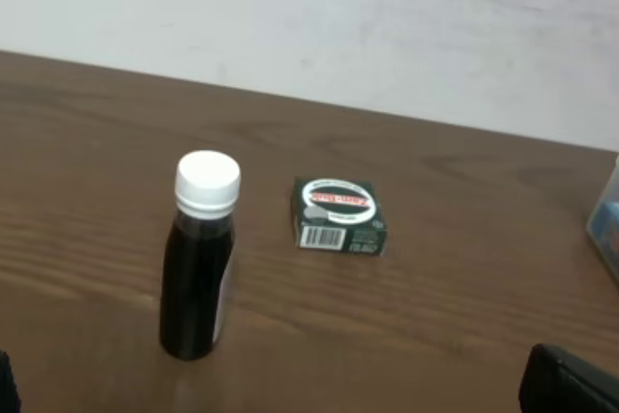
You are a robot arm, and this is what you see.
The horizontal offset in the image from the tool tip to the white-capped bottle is 27 millimetres left.
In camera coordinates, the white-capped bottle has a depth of 263 millimetres.
